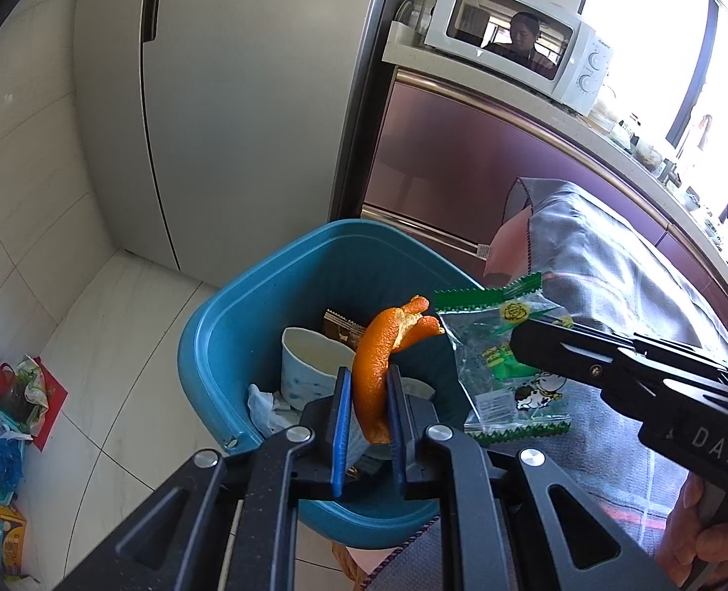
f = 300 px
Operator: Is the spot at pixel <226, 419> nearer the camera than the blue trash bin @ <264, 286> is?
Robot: yes
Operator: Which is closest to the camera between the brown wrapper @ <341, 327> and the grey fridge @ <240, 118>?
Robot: the brown wrapper
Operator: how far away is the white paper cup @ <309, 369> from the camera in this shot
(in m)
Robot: roughly 0.255 m
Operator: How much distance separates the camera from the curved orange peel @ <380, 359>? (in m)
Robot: roughly 0.122 m
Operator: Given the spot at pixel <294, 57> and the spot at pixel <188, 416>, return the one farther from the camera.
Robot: the spot at pixel <188, 416>
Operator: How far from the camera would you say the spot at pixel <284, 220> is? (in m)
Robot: roughly 0.653 m
